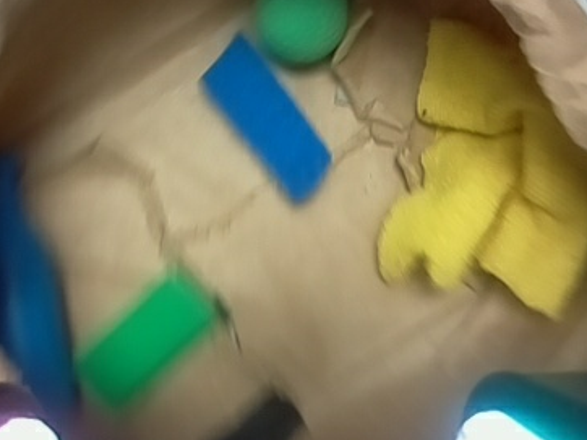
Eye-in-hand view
distance the green block near 149,340 and pixel 331,405
Tell me briefly. Approximately 8.7 centimetres.
distance the blue block near 265,117 and pixel 185,72
Tell me briefly. Approximately 4.2 centimetres.
distance pixel 132,396 and pixel 89,332
Tell me briefly. Approximately 3.4 centimetres.
